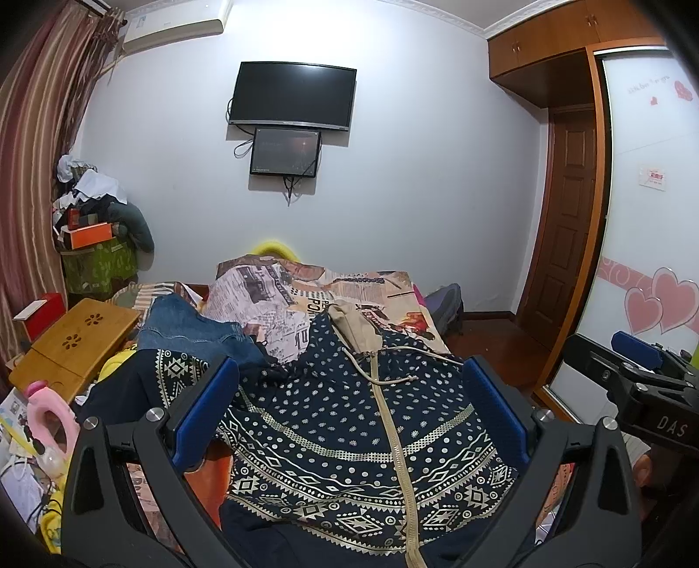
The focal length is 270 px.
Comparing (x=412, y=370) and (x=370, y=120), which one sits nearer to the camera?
(x=412, y=370)

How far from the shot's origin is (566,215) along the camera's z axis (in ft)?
5.104

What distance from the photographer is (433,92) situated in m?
1.458

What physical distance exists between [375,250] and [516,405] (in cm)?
173.2

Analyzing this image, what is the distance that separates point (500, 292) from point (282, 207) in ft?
6.309

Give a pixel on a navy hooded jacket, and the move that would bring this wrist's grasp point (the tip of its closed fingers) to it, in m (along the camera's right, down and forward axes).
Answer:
(350, 420), offset (0.000, 0.185, 0.258)

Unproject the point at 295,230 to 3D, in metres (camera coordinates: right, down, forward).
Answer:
(-0.338, -0.324, 1.636)

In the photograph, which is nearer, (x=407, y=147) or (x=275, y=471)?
(x=275, y=471)

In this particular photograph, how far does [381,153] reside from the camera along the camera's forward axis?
5.118 ft

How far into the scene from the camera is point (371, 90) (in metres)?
1.396

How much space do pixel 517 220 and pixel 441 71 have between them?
1.343 m

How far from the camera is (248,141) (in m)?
1.383

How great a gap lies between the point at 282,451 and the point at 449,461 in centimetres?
22.5

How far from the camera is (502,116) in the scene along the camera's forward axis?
5.213 ft

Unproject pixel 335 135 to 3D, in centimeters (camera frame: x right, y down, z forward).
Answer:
(-8.9, -89.2, 147.1)

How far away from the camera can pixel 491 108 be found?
155.4cm

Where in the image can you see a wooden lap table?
(74, 345)

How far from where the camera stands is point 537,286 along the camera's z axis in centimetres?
189.4

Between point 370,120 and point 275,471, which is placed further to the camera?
point 370,120
